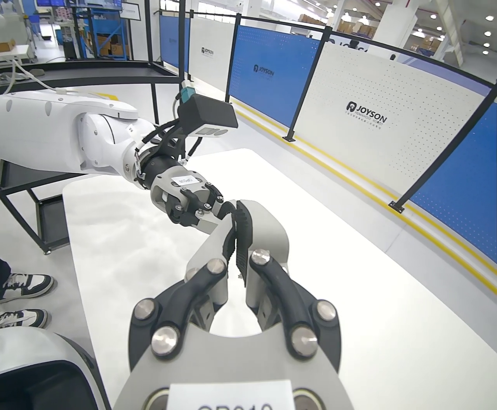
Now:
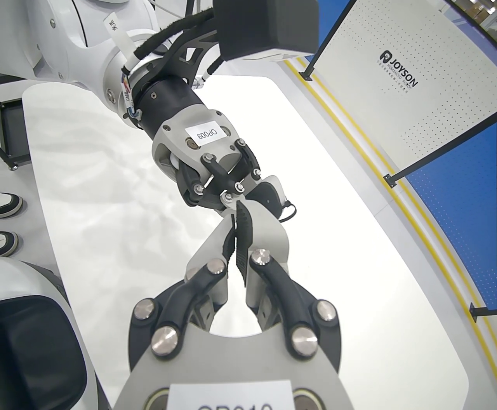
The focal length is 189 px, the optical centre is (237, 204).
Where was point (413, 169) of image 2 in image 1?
[414, 190]
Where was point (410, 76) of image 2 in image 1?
[378, 115]
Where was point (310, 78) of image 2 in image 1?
[293, 139]
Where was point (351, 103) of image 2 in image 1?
[335, 148]
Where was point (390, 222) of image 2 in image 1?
[413, 249]
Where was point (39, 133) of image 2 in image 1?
[78, 211]
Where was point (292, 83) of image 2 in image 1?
[278, 147]
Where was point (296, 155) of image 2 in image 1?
[280, 197]
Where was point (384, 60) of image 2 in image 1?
[351, 109]
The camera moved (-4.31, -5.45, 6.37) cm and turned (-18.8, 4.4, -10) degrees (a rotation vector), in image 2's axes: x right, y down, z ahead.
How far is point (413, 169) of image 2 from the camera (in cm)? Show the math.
Same point in image 1: (414, 190)
Lens distortion: too large to triangulate
Depth by eye ≈ 154.0 cm
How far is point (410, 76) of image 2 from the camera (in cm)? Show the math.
Same point in image 1: (378, 115)
Lens distortion: too large to triangulate
Depth by eye ≈ 124.7 cm
